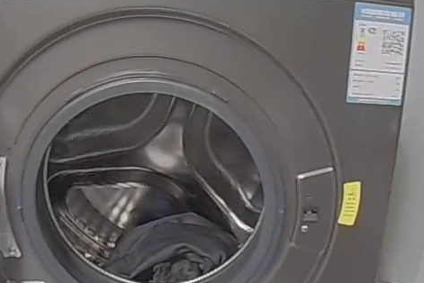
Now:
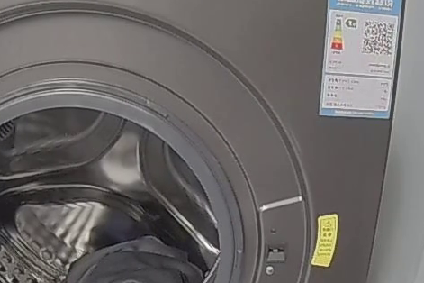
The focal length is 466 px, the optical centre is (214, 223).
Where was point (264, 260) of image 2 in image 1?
[300, 220]
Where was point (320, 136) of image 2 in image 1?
[345, 121]
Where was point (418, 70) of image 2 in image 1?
[423, 67]
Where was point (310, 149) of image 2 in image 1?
[338, 130]
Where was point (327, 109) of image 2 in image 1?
[352, 97]
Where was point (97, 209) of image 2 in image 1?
[139, 190]
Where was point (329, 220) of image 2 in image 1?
[354, 186]
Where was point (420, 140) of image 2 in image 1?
out of view
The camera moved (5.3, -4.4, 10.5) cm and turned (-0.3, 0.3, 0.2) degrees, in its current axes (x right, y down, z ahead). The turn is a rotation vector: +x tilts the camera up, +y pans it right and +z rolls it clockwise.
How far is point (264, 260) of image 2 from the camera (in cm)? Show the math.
Same point in image 1: (300, 220)
Lens distortion: small
Without the rotation = (300, 220) rotated by (0.3, -0.3, -0.2) degrees = (297, 217)
Disparity in y = 217 − 260 = -43 px
Pixels from centre = 217 − 223 = -6 px
Depth = (focal length × move down − pixels from centre × move ahead) / disparity = (466 × (-4.4) − (-6) × 10.5) / (-43) = (-2050.4 − (-63)) / (-43) = -1987.4 / (-43) = 46.2 cm
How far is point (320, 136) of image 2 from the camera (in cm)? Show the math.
Same point in image 1: (345, 121)
Lens distortion: too large to triangulate
Depth by eye ≈ 40.6 cm
